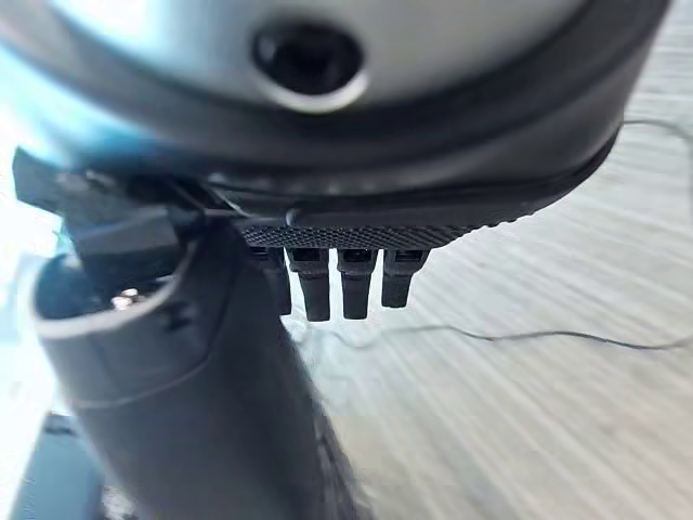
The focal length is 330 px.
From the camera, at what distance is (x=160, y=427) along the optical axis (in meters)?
0.056

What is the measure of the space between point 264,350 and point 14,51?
59 mm

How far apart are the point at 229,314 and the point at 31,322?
0.032 metres

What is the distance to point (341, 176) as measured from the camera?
0.207ft

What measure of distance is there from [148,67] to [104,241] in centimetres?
2.8

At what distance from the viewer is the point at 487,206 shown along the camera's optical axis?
0.234 feet

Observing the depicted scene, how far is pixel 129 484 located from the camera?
0.061m

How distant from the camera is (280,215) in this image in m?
0.074

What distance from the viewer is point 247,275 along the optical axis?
64mm

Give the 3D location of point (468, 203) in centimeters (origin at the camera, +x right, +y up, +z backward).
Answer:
(2.6, 1.5, -7.0)

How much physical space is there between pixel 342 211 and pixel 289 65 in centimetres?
3.2

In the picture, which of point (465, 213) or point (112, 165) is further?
point (465, 213)

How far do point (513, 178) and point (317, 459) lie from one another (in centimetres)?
7.8

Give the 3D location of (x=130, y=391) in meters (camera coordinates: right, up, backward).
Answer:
(-0.035, -0.020, -0.054)

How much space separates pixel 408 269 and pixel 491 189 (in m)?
0.071

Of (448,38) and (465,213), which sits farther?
(465,213)

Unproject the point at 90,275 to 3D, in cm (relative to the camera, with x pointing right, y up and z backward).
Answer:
(-4.3, -0.1, -5.5)

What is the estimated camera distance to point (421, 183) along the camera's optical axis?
0.207 ft

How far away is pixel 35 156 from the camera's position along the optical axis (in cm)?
5.1

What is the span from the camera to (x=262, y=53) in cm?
4.8
